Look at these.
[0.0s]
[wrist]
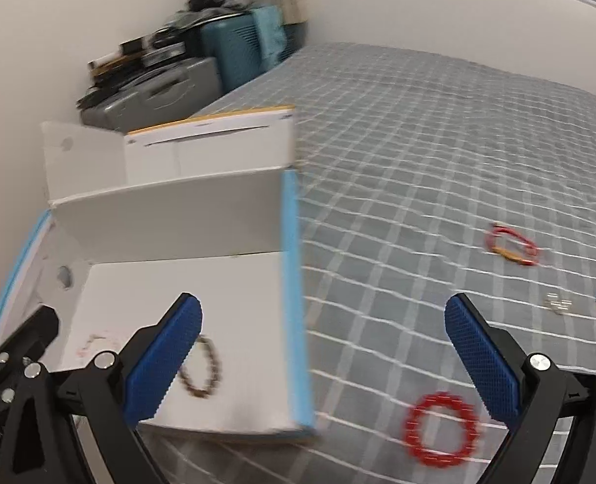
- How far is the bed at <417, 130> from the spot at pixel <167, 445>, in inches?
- 27.9 inches.
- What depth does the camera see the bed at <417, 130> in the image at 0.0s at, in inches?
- 23.8 inches.
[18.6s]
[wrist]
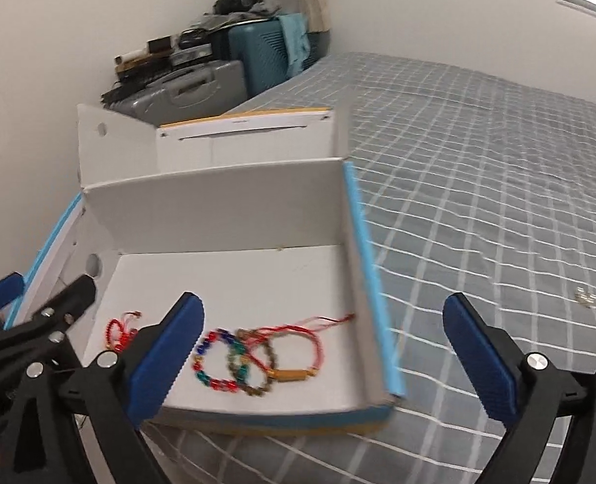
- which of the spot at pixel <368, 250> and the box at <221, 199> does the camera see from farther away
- The box at <221, 199>.
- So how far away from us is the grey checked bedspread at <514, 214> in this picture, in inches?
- 15.4 inches.
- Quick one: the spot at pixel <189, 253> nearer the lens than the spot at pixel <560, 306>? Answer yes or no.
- No.
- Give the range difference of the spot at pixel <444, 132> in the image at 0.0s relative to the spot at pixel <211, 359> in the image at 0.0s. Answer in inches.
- 12.1 inches.
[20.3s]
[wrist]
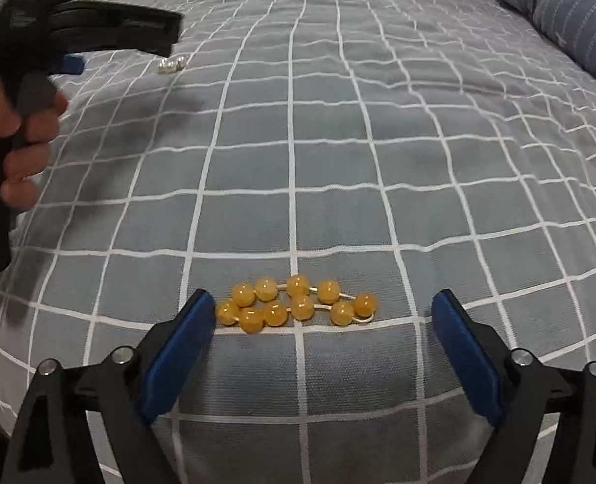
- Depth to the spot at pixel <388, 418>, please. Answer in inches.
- 3.9 inches.
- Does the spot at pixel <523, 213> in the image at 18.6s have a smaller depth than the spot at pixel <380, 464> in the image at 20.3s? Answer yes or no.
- No.
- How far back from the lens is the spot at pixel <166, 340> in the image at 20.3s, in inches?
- 3.2 inches.
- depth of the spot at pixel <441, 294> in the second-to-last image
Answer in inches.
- 11.9 inches.
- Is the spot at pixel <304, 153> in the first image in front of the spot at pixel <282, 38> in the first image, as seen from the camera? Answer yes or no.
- Yes.
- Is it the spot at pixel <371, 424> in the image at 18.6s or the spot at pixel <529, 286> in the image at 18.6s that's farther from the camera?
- The spot at pixel <529, 286> in the image at 18.6s.
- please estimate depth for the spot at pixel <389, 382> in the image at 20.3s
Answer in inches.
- 4.2 inches.
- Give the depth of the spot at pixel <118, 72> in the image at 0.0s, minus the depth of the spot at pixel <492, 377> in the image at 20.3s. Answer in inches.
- 25.2 inches.
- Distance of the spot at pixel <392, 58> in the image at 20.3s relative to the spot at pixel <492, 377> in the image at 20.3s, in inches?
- 10.4 inches.
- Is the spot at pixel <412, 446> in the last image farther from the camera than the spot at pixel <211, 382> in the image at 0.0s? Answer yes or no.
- No.
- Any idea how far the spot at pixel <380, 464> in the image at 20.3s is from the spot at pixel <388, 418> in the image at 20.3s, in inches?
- 0.8 inches.
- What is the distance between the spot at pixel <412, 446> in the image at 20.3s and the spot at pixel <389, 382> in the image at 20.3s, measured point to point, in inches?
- 1.2 inches.
